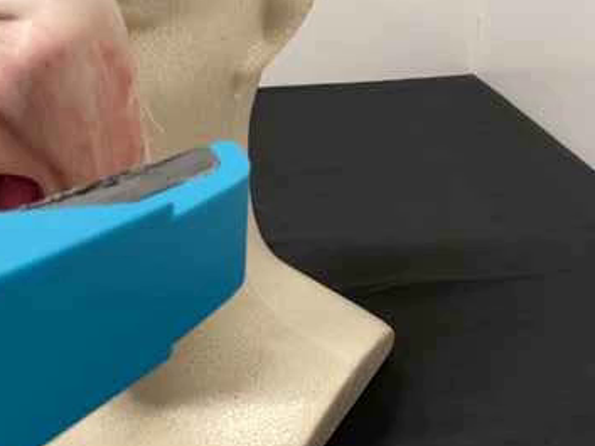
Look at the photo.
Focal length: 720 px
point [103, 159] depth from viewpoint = 269mm
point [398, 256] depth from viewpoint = 564mm
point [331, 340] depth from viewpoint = 368mm
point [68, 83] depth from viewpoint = 246mm
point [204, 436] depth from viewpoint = 335mm
